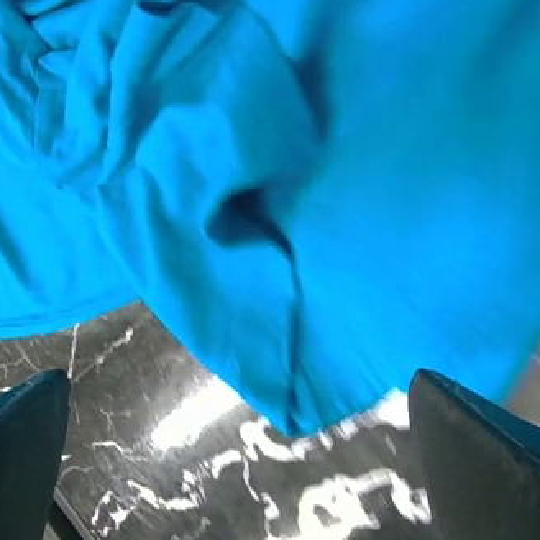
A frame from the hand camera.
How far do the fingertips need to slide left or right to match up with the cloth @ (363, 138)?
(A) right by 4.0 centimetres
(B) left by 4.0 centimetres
A
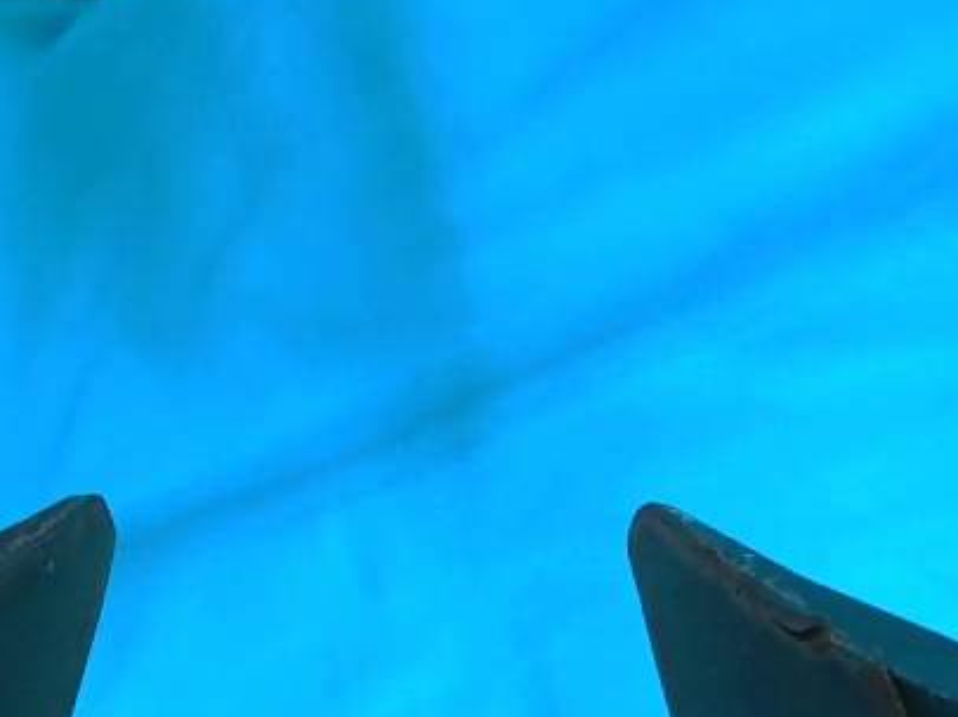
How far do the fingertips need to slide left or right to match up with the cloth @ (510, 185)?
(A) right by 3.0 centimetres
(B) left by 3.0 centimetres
A
